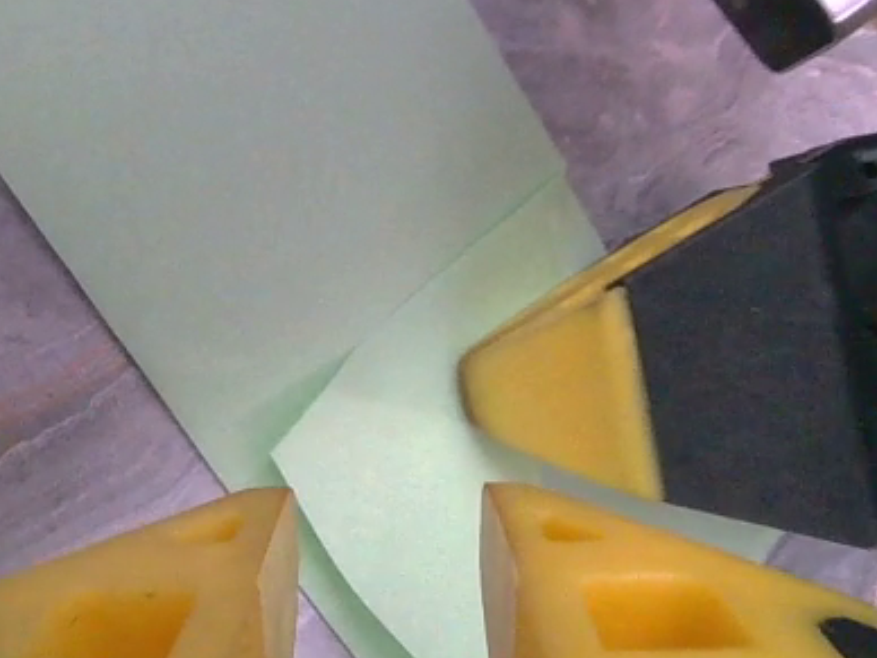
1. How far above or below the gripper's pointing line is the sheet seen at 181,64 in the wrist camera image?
It's 0.03 metres up.
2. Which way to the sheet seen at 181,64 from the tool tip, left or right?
Left.
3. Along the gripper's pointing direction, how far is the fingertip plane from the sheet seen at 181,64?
The sheet seen at 181,64: 0.07 metres.
